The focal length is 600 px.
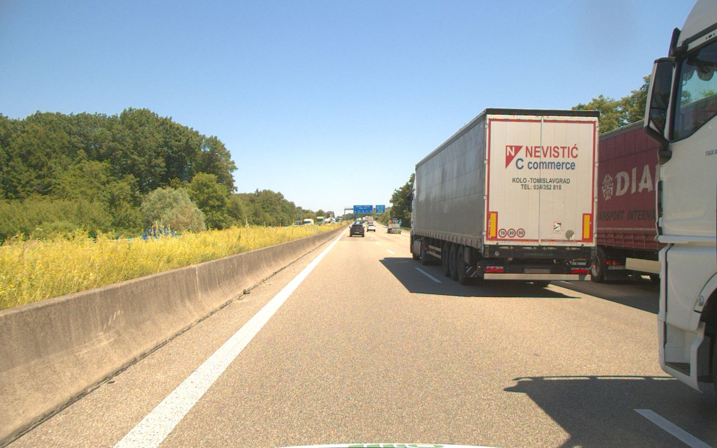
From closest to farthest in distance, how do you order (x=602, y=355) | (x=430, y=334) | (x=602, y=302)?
1. (x=602, y=355)
2. (x=430, y=334)
3. (x=602, y=302)

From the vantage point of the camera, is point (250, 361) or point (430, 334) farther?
point (430, 334)

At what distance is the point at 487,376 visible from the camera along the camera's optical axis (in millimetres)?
6454

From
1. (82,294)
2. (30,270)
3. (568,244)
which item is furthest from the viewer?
(568,244)

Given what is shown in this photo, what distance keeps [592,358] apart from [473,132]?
833 centimetres

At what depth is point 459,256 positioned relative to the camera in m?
16.8

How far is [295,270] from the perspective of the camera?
72.1 ft

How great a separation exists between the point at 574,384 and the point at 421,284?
35.2 ft

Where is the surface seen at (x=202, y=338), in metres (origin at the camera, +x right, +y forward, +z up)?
(-2.31, 8.58, -1.59)

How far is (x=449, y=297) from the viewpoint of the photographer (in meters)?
13.8

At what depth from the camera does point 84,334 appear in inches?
226

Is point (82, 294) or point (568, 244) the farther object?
point (568, 244)

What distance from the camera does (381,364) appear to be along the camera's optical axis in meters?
6.98

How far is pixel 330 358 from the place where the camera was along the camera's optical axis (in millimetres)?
7295

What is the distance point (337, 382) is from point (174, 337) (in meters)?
3.00

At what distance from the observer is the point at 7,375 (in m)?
4.51

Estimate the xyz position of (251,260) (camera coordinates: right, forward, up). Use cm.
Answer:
(-292, 1554, -99)

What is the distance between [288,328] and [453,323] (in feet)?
8.96

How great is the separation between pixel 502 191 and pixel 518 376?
6.18m

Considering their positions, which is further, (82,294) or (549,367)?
(549,367)

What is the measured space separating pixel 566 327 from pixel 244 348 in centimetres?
515

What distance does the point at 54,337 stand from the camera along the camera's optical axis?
17.1 ft

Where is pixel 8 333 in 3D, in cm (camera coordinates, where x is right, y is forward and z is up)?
(-269, 455, -81)
